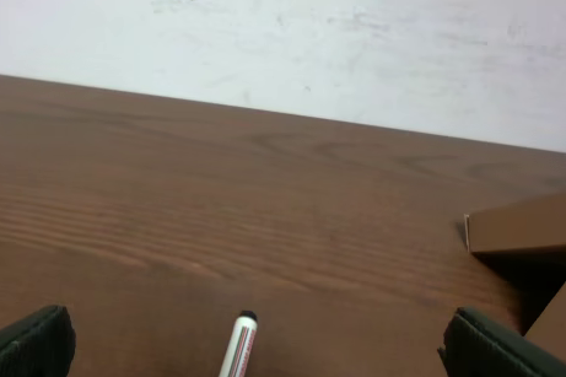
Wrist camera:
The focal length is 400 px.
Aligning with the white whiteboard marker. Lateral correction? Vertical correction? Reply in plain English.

You point straight at the white whiteboard marker after moving 6 mm left and 132 mm down.

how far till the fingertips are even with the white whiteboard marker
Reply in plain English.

In the pointing direction, the distance still to close between the jaws and the white whiteboard marker is 129 mm.

